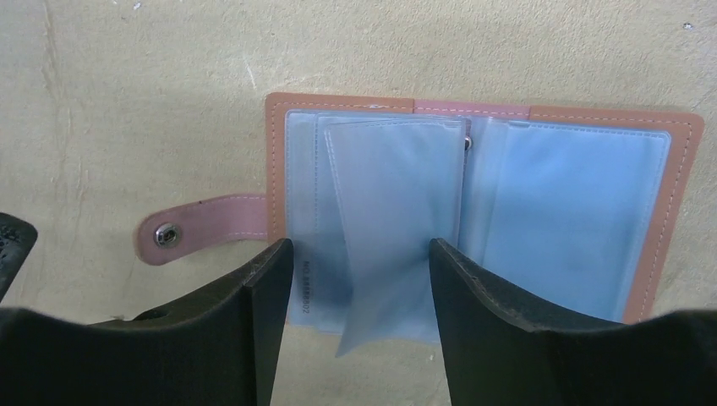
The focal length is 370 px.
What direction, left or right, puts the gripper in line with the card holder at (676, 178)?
Right, judging by the image.
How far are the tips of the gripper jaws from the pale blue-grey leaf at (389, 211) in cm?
The fingertips are 1.8 centimetres from the pale blue-grey leaf at (389, 211).
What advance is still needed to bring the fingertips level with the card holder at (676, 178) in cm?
About 1.3 centimetres along the axis.
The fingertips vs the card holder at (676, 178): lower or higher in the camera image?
The fingertips are lower in the camera image.
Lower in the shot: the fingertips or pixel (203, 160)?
The fingertips are lower in the shot.
